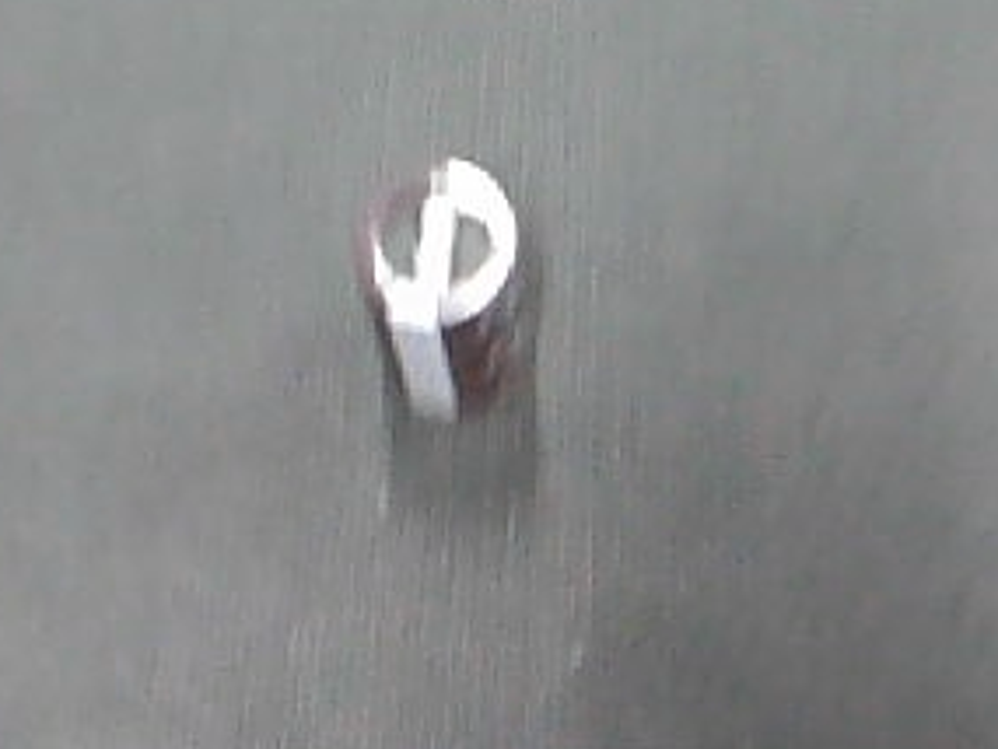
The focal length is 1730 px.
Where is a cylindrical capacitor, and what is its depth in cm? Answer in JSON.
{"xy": [442, 243], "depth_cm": 27.8}
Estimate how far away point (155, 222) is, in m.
0.358
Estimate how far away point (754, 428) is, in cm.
33.4
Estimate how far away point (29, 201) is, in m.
0.361
